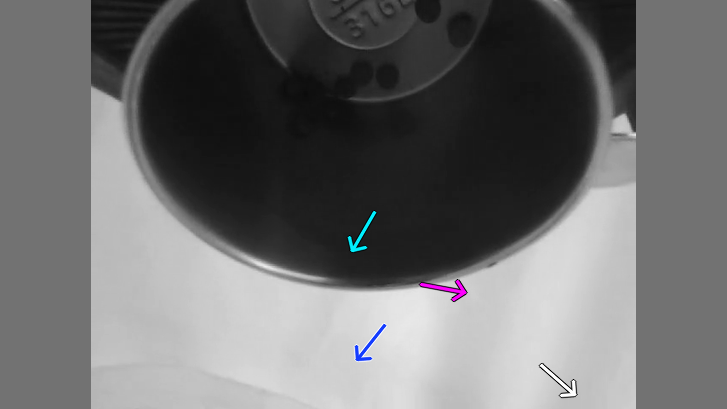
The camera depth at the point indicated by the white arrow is 37.3cm.
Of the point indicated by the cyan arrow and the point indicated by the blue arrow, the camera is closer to the point indicated by the cyan arrow.
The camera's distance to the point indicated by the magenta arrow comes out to 35.3cm.
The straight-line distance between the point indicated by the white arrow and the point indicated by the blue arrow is 19.8cm.
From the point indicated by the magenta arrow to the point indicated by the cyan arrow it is 26.5cm.
